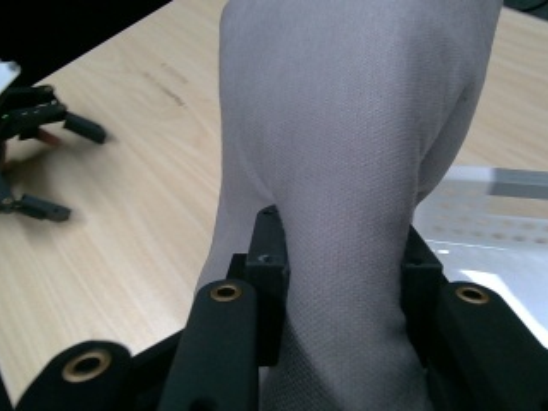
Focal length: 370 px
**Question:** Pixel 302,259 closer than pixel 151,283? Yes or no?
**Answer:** Yes

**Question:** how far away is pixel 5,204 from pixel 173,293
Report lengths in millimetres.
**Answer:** 167

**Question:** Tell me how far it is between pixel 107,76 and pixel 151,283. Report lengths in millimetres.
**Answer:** 306

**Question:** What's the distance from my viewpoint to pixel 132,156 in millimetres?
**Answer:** 397

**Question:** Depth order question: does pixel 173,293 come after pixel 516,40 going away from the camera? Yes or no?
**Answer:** No

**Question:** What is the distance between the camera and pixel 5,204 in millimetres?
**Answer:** 328

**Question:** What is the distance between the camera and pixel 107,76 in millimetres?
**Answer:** 482

